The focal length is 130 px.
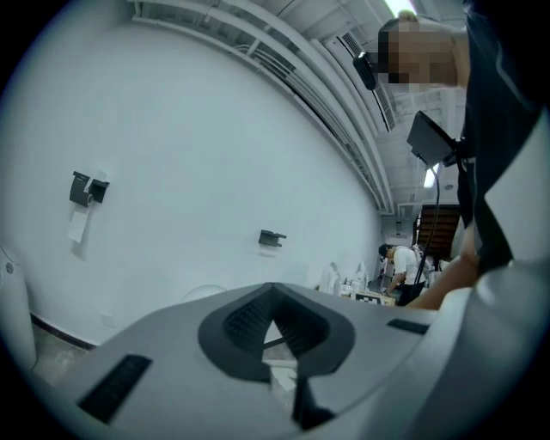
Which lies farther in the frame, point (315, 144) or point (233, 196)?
point (315, 144)

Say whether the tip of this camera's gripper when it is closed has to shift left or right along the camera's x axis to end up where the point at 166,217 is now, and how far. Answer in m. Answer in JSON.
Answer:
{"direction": "left", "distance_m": 0.577}

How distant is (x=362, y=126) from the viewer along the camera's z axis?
1223 millimetres

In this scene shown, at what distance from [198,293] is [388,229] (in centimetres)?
569.9

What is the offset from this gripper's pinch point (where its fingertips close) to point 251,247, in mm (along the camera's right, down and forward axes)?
(-166, 146, 771)

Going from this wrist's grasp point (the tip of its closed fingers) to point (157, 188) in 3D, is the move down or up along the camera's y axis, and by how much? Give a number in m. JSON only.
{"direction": "up", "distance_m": 0.211}

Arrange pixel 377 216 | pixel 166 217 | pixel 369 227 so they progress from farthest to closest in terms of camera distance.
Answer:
pixel 377 216 → pixel 369 227 → pixel 166 217

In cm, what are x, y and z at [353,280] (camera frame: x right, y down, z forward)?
(106.6, 83.6, 148.5)

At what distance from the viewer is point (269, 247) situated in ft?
3.205

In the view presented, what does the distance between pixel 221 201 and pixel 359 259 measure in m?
2.761

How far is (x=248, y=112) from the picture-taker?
0.851 meters

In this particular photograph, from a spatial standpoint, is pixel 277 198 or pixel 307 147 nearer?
pixel 277 198

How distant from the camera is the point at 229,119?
2.499ft

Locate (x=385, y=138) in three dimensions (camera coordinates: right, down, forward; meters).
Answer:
(1.869, -1.341, 1.571)

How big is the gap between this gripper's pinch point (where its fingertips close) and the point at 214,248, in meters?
0.731

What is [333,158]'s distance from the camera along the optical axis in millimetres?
1655

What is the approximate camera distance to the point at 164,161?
55.1 cm

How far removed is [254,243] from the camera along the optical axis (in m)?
0.899

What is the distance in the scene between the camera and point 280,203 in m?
1.044

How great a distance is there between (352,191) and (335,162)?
70.5 cm

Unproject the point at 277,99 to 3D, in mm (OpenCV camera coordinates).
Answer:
(31, -1199, 1030)

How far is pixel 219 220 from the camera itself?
0.752m

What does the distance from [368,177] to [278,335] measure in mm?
3148

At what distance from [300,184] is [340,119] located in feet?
3.361

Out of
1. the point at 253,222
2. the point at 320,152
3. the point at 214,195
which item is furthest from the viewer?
the point at 320,152

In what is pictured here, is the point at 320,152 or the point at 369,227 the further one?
the point at 369,227

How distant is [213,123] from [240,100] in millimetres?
352
